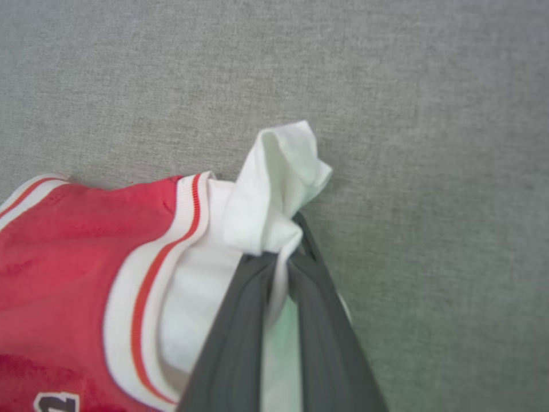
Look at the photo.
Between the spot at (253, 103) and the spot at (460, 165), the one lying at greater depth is the spot at (253, 103).
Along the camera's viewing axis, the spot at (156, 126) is 15 cm out.
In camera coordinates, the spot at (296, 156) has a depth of 9 cm.
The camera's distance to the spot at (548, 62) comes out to 11 cm.
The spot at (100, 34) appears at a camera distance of 17 cm.
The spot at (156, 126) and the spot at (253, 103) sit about 5 cm from each other.
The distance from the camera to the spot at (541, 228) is 10 cm.
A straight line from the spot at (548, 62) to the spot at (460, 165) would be 6 cm long.
